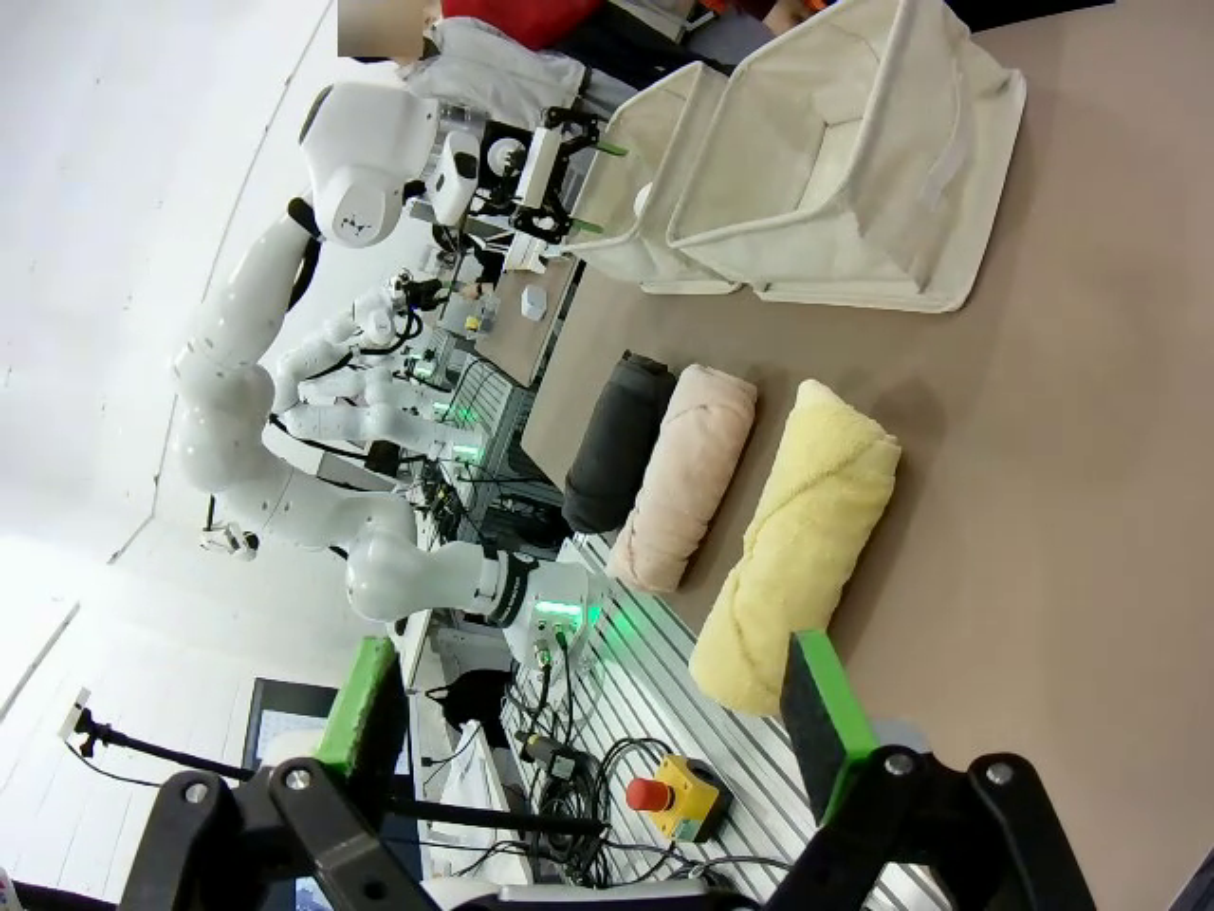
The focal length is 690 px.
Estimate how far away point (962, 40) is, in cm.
38.5
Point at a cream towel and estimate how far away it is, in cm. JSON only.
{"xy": [710, 416], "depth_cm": 59.0}
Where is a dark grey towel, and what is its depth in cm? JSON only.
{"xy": [604, 479], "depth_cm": 76.1}
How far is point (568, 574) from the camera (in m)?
1.143
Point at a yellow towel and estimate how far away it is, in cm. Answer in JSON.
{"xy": [827, 488], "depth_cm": 42.7}
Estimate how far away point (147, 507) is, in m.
4.394
